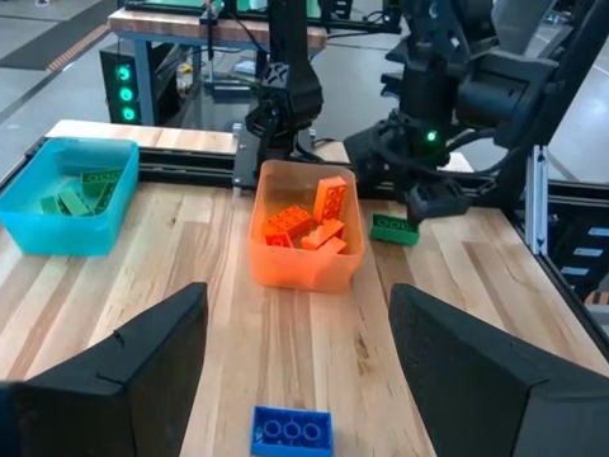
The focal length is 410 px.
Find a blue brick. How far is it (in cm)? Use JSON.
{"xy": [293, 432], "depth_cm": 33.3}
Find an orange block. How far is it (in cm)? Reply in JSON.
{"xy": [333, 185], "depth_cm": 53.7}
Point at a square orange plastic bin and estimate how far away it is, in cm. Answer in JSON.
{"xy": [296, 268], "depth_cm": 45.3}
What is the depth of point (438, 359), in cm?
8.3
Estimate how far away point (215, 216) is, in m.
0.578
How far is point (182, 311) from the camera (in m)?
0.085
